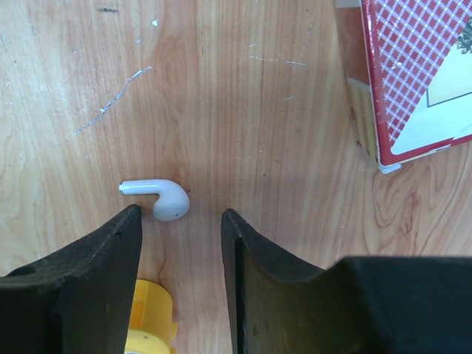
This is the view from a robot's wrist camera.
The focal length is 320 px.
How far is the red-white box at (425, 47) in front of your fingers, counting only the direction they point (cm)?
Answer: 1.4 cm
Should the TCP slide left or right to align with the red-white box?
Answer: right
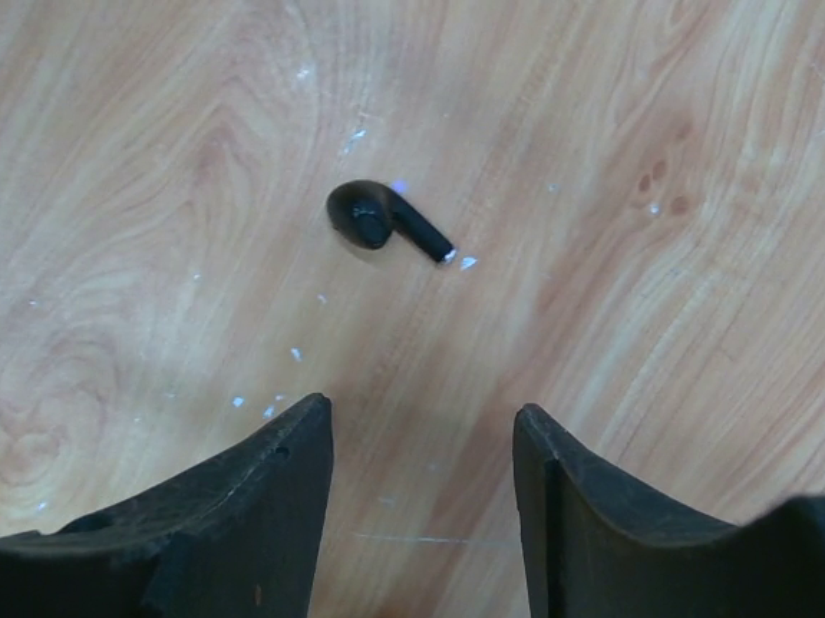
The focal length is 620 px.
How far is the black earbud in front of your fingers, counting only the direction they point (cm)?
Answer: 3.4 cm
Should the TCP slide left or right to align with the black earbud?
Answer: left
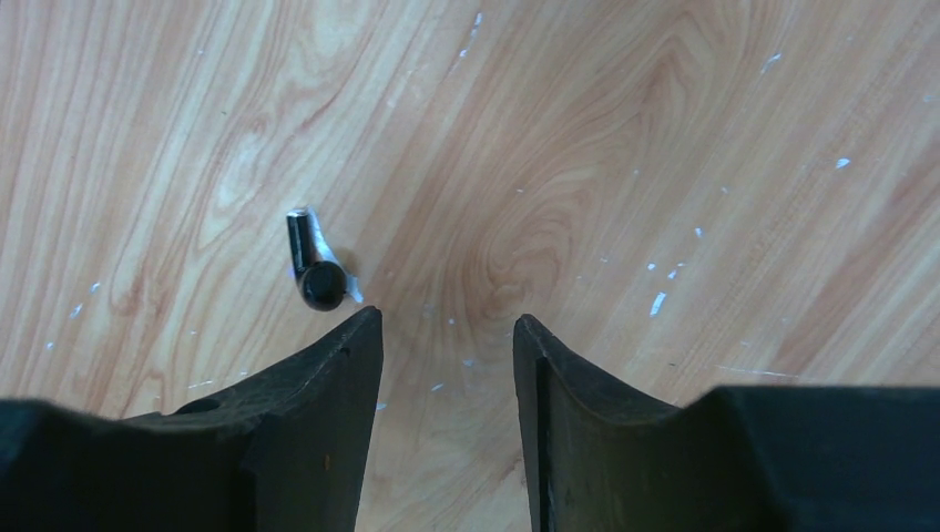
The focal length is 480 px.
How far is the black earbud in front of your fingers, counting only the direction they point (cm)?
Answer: 0.7 cm
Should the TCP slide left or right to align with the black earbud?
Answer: left
